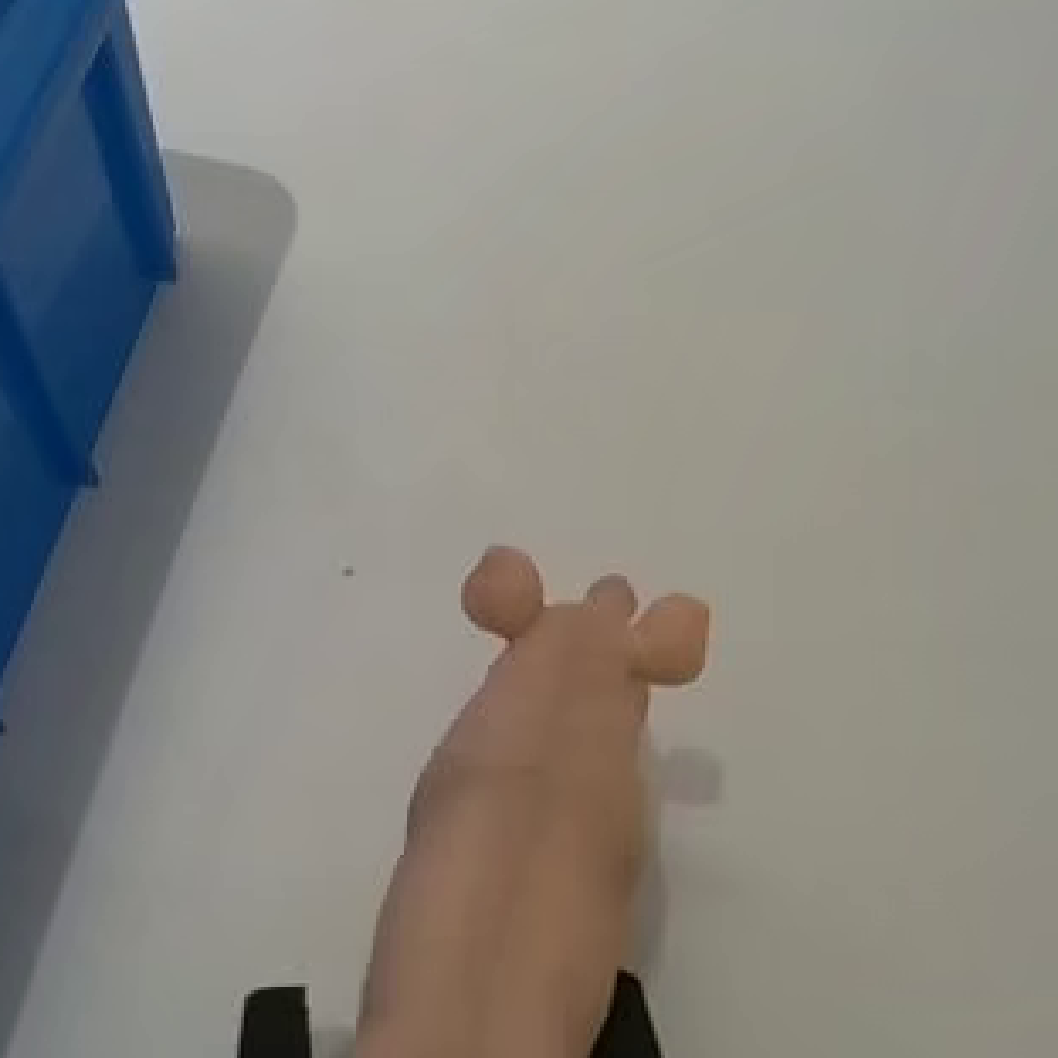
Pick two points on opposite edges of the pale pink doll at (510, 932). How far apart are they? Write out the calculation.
Real span ~ 2.9 cm
Opposite edges: (384, 900), (624, 962)
Span in the image = sqrt((624 - 384)**2 + (962 - 900)**2) = 248 px
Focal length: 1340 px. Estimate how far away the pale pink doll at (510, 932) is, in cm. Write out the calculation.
Distance = focal length * real span / span in the image = 1340 * 2.9 / 248 = 15.7 cm
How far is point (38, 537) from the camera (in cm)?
21.7
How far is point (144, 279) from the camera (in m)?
0.244
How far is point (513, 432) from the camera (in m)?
0.234
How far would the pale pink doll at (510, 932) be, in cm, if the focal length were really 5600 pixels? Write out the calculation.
Distance = focal length * real span / span in the image = 5600 * 2.9 / 248 = 65.5 cm
